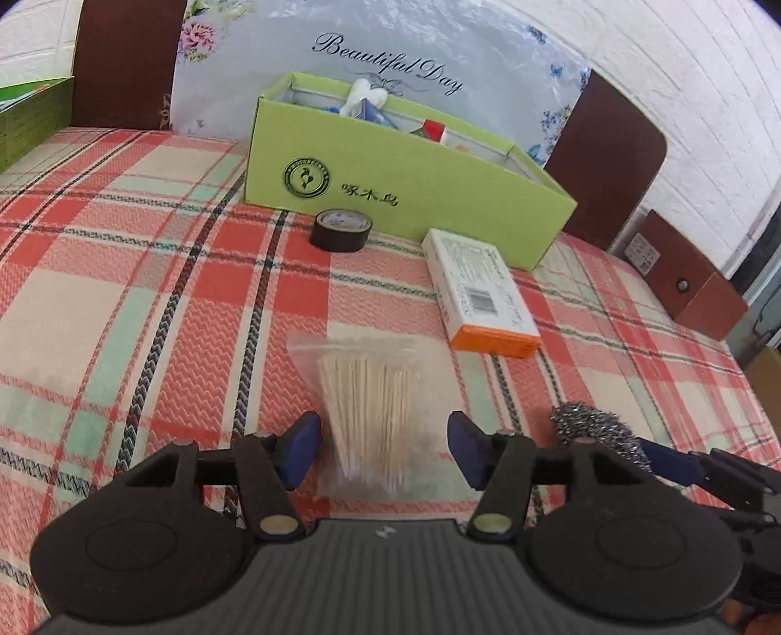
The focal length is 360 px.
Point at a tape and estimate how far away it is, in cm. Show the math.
Pixel: (337, 230)
Edge pixels: (312, 227), (368, 235)
Size in pixels = √((368 - 312)² + (235 - 227)²) = 57 px
True size ≈ 4.1 cm
Depth = focal length × true size / size in pixels = 360 × 4.1 / 57 = 25.9 cm
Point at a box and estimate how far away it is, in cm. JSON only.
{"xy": [313, 159], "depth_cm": 23.8}
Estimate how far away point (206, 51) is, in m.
0.270
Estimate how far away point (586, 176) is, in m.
0.434
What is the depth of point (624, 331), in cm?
35.1
